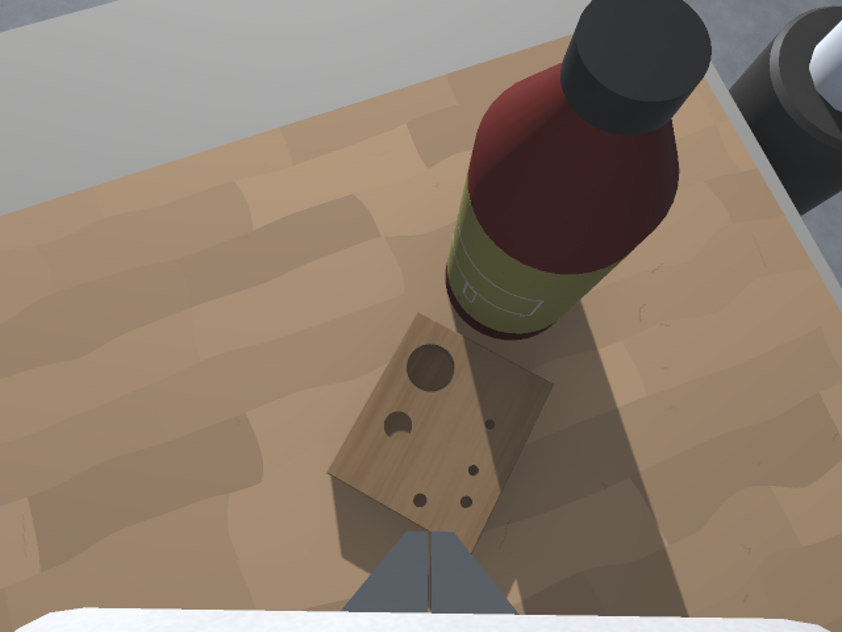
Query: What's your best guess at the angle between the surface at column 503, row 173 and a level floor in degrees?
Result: 61°
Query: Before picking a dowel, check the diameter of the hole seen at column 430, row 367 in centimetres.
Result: 2 cm
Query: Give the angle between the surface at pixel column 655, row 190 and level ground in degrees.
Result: 61°
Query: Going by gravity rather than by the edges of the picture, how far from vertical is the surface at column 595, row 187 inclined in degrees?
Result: 29°
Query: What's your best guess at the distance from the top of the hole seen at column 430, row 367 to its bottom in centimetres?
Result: 1 cm
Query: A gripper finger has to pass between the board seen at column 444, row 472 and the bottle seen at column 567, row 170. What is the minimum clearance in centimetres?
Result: 1 cm
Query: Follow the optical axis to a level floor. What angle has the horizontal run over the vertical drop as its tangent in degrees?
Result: 15°
